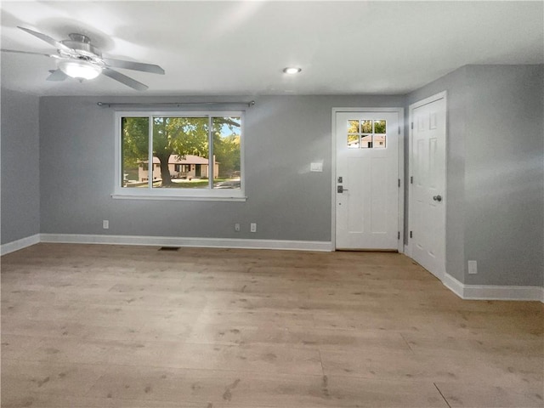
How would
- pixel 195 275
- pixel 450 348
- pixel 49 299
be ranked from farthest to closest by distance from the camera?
pixel 195 275 → pixel 49 299 → pixel 450 348

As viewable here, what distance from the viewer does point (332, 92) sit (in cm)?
433

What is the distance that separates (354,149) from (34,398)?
4196 millimetres

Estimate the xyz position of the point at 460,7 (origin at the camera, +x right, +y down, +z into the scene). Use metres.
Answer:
(1.16, -1.22, 1.97)

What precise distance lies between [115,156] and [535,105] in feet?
17.0

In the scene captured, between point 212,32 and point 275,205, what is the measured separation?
8.91 feet

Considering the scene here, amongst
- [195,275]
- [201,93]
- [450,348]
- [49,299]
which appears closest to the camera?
[450,348]

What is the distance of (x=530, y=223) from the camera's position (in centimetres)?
296

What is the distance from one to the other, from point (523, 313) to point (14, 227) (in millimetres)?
6064

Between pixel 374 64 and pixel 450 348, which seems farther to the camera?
pixel 374 64

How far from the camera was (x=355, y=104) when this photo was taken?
178 inches

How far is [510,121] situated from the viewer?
2.95 metres

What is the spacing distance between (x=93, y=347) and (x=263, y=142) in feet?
10.9

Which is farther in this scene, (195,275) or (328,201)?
(328,201)

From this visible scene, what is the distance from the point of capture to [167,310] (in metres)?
2.71

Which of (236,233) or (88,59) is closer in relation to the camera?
(88,59)

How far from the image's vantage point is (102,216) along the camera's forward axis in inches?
194

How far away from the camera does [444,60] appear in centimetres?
295

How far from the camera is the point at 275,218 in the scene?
4.72 m

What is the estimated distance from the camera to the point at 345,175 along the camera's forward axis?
4609mm

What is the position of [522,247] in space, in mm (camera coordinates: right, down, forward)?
(2335, 408, 2979)

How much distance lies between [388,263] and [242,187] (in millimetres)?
2281

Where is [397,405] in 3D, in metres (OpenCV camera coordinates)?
(0.64, 1.04, 1.64)
